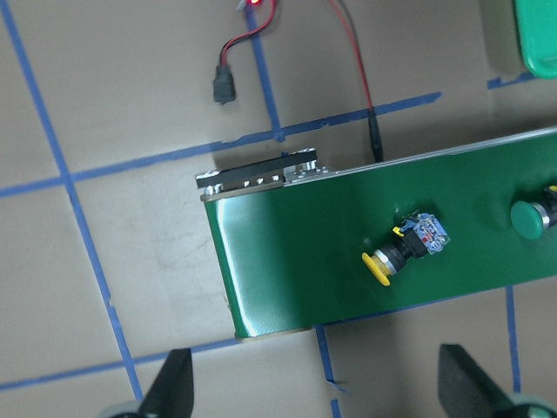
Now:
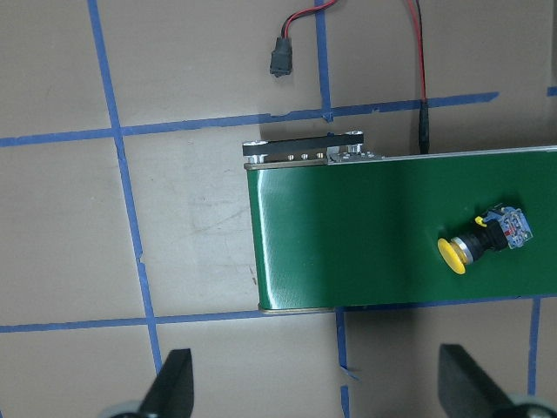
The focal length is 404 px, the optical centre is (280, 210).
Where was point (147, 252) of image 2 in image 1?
[115, 295]
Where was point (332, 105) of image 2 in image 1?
[281, 125]
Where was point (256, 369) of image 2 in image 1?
[243, 397]
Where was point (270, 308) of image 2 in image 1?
[246, 336]
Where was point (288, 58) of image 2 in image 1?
[230, 85]
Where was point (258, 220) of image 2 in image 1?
[221, 251]
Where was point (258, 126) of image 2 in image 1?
[211, 155]
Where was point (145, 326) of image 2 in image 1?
[124, 370]
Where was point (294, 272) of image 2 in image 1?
[265, 297]
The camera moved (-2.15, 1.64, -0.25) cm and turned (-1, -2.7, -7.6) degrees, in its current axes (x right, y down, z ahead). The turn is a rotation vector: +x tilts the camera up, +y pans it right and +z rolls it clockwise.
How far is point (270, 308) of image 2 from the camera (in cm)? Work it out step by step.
Same point in image 1: (246, 336)
Lens distortion: small
Without the rotation = (246, 336) rotated by (1, 2.7, 7.6) degrees = (249, 324)
Parallax in x = 249 - 270 = -21 px
Pixels from centre = 249 - 280 = -31 px
Depth = (focal length × move right - pixels from centre × move ahead) / parallax = (404 × (-2.15) - (-31) × (-0.25)) / (-21) = (-868.6 - 7.75) / (-21) = -876.35 / (-21) = 41.7 cm
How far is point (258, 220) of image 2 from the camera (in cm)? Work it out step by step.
Same point in image 1: (221, 251)
Lens distortion: small
Without the rotation = (221, 251) rotated by (1, 2.7, 7.6) degrees = (236, 237)
Parallax in x = 236 - 258 = -22 px
Pixels from centre = 236 - 280 = -44 px
Depth = (focal length × move right - pixels from centre × move ahead) / parallax = (404 × (-2.15) - (-44) × (-0.25)) / (-22) = (-868.6 - 11) / (-22) = -879.6 / (-22) = 40.0 cm
